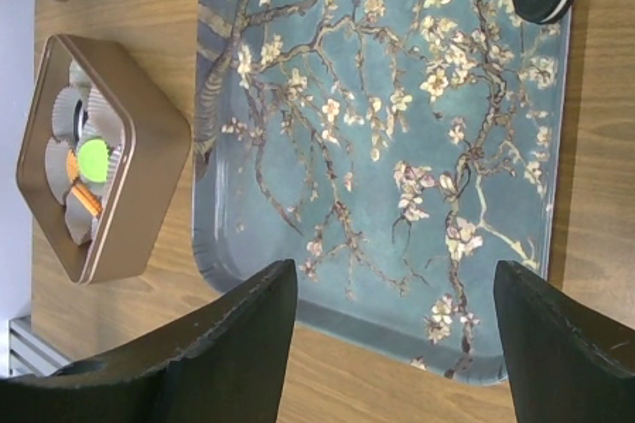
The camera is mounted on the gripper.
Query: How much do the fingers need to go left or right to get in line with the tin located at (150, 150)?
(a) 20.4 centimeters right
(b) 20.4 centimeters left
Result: (b)
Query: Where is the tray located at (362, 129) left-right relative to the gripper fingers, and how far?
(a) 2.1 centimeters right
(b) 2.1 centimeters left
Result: (b)
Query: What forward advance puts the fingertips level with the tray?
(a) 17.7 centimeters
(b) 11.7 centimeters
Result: (a)
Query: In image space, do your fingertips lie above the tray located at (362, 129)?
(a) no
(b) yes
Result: (a)
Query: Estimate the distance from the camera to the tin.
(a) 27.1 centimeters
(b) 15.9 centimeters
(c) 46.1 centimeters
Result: (c)
